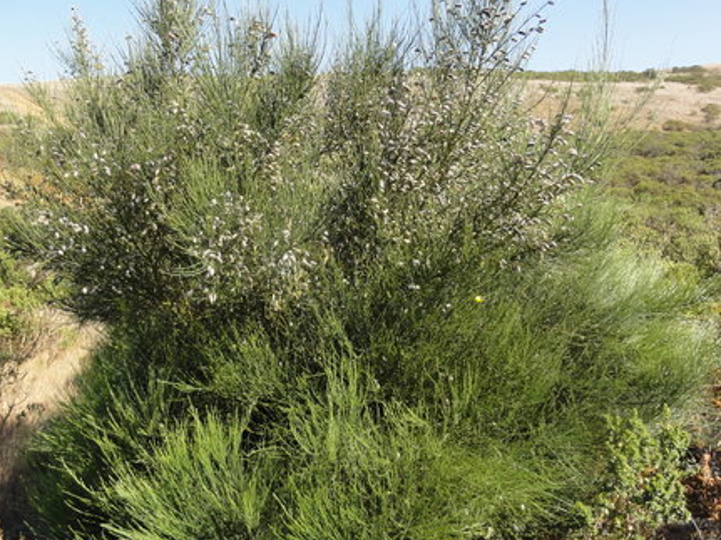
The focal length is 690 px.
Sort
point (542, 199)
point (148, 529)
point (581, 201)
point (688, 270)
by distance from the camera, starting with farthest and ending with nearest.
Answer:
point (688, 270), point (581, 201), point (542, 199), point (148, 529)

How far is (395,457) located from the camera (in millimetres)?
3065

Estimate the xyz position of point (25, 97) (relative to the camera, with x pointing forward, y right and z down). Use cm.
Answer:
(538, -269, -139)

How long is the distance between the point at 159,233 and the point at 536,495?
8.04 ft

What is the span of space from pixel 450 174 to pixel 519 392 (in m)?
1.18

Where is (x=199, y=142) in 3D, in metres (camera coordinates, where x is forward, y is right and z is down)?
(3.98, -0.94, -0.74)

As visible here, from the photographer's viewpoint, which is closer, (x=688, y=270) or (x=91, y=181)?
(x=91, y=181)

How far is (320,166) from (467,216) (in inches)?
37.6

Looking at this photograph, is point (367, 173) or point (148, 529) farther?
point (367, 173)

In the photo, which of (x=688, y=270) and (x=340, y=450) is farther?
(x=688, y=270)

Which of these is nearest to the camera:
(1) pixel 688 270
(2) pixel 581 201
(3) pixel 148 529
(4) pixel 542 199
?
(3) pixel 148 529

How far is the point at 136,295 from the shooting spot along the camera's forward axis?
163 inches

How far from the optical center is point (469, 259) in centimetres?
360

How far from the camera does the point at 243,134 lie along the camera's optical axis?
3.94m

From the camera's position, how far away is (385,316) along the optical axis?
359cm

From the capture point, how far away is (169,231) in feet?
12.8

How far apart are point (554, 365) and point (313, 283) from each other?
1.30 metres

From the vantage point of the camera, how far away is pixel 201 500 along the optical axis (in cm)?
312

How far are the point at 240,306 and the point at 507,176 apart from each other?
1.59 m

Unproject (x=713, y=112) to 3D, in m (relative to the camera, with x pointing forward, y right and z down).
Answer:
(41.59, 20.20, -9.05)

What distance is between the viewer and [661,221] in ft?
55.8

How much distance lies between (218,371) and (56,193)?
6.10ft

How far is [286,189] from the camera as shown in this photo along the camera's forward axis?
12.2 ft
